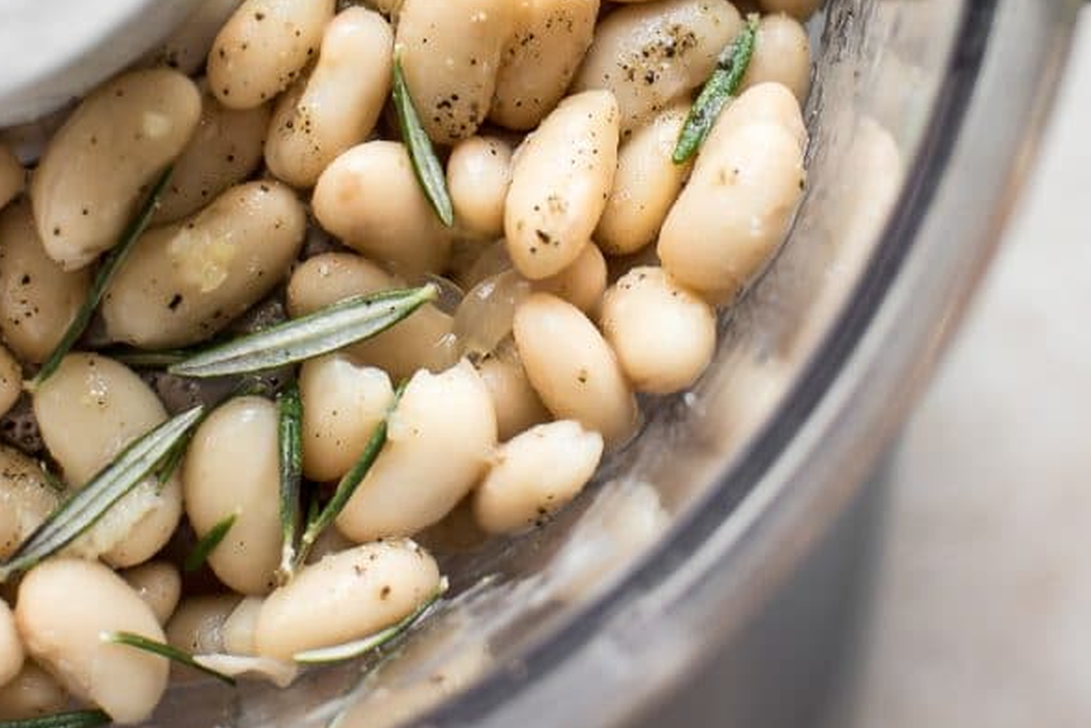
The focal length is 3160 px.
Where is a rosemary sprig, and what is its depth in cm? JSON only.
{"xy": [302, 336], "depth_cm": 24.8}
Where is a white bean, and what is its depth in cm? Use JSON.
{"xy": [110, 160], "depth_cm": 24.6}
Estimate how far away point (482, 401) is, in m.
0.25
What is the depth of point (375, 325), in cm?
24.7
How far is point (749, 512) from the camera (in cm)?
24.2
